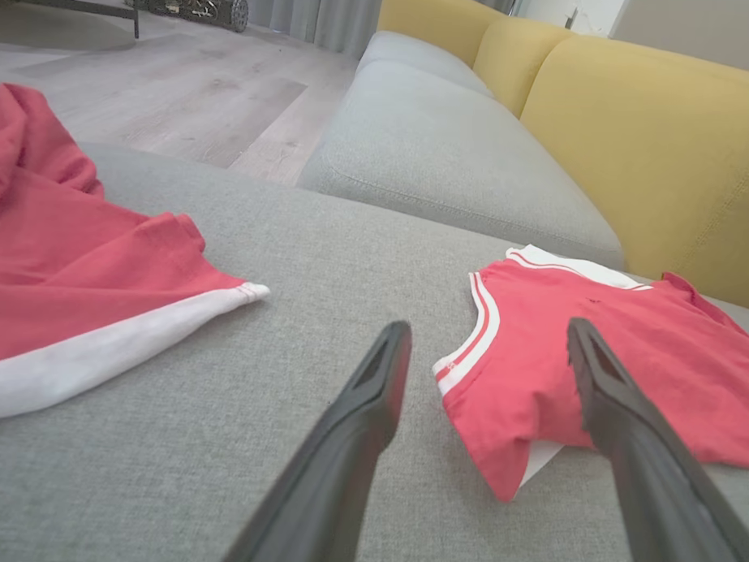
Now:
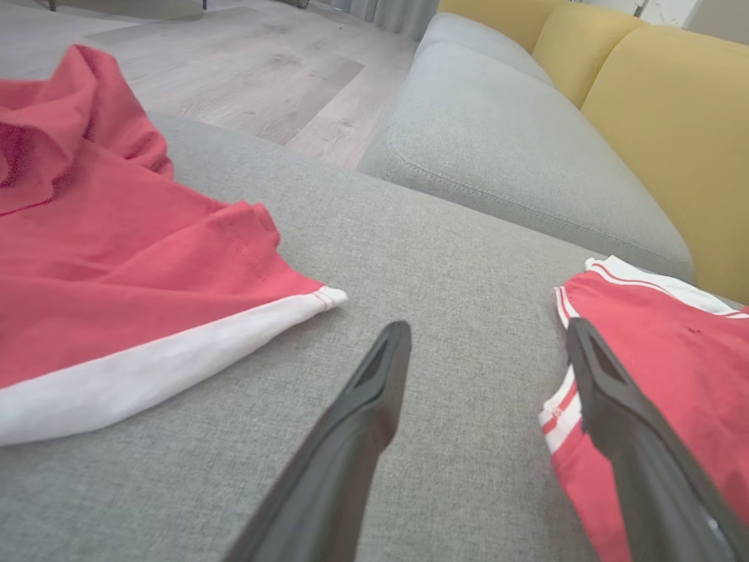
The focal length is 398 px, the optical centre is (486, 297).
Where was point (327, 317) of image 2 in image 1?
[251, 308]
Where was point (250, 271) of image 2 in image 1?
[177, 272]
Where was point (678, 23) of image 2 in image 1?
[605, 32]
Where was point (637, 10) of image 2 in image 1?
[568, 22]
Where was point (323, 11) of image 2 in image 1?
[261, 34]
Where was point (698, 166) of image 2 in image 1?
[623, 162]
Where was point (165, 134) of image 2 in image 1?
[94, 160]
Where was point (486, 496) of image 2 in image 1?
[396, 443]
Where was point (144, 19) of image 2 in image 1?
[73, 51]
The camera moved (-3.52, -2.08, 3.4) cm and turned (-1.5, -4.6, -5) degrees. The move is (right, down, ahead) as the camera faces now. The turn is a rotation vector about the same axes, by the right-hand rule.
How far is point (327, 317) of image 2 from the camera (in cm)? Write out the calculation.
Same point in image 1: (251, 308)
Lens distortion: small
Without the rotation = (251, 308) rotated by (1.5, 4.6, 5) degrees = (293, 279)
Disparity in y = 279 - 317 = -38 px
Pixels from centre = 279 - 297 = -18 px
Depth = (focal length * move down - pixels from centre * move ahead) / disparity = (398 * (-2.08) - (-18) * 3.4) / (-38) = (-827.84 - (-61.2)) / (-38) = -766.64 / (-38) = 20.2 cm
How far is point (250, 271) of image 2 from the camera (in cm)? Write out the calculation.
Same point in image 1: (177, 272)
Lens distortion: too large to triangulate
Estimated depth ~ 19.4 cm
